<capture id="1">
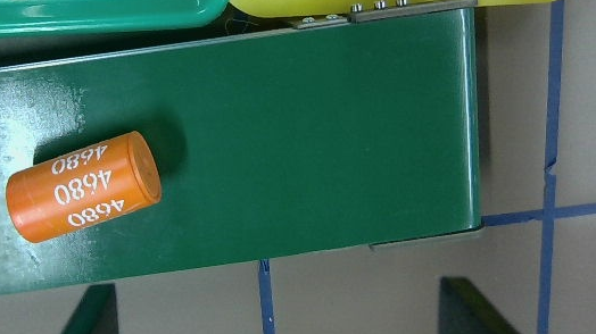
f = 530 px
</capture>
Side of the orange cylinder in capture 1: left.
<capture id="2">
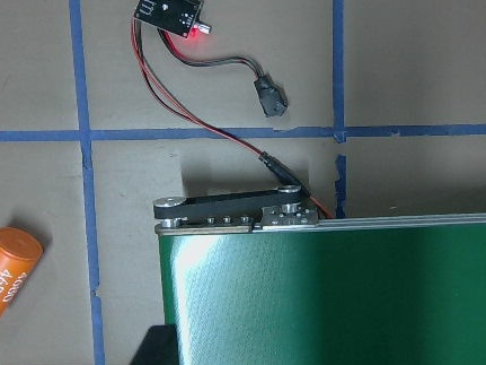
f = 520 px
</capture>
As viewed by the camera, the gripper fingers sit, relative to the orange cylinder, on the right.
